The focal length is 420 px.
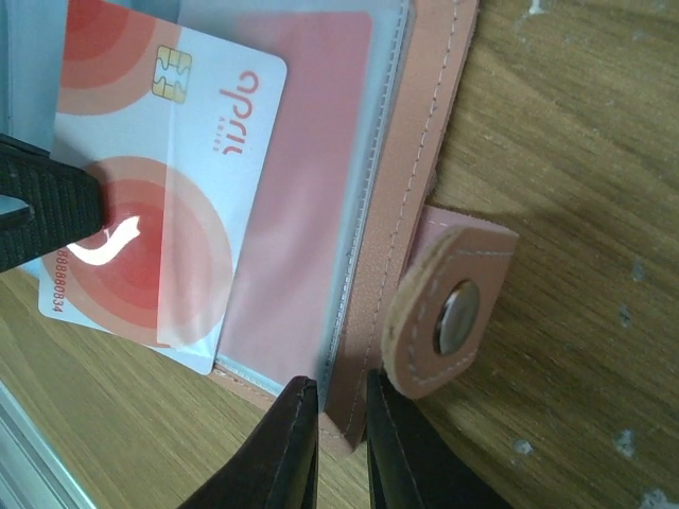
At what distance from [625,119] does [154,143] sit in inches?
3.91

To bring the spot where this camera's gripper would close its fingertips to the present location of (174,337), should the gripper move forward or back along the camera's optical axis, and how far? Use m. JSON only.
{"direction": "forward", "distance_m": 0.018}

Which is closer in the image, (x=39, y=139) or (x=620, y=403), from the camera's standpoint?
(x=620, y=403)

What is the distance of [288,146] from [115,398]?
0.115 metres

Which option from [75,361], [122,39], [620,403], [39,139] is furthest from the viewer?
[75,361]

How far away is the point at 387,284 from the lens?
8.9cm

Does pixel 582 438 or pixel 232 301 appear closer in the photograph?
pixel 582 438

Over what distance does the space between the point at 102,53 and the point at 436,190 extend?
0.279 feet

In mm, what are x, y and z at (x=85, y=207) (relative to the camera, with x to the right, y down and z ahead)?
(-65, -12, 105)

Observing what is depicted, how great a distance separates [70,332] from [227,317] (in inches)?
3.46

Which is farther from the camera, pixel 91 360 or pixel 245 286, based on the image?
pixel 91 360

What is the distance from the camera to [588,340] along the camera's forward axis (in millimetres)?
76

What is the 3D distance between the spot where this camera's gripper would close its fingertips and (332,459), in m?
0.022

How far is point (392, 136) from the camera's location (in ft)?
0.280

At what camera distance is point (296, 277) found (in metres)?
0.098

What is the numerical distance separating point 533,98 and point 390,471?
0.071 metres

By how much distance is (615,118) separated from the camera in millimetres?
70

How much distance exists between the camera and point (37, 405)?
17.4 cm

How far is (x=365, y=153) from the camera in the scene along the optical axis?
8.8cm

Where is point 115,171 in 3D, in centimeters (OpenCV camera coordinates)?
(-5.8, -2.2, 10.6)

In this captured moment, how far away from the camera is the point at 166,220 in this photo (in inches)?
4.16

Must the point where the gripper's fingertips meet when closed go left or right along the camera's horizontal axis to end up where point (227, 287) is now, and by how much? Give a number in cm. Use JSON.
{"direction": "left", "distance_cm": 2.9}

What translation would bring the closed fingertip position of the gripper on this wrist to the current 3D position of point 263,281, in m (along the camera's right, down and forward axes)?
(-0.019, -0.027, 0.006)

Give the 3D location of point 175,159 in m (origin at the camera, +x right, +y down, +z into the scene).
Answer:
(-0.041, -0.024, 0.101)

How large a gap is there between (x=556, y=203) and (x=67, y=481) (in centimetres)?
20.7

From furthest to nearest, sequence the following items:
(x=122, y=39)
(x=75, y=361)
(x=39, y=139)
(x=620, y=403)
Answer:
(x=75, y=361) > (x=39, y=139) > (x=122, y=39) > (x=620, y=403)

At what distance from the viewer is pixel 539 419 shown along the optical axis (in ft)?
0.267
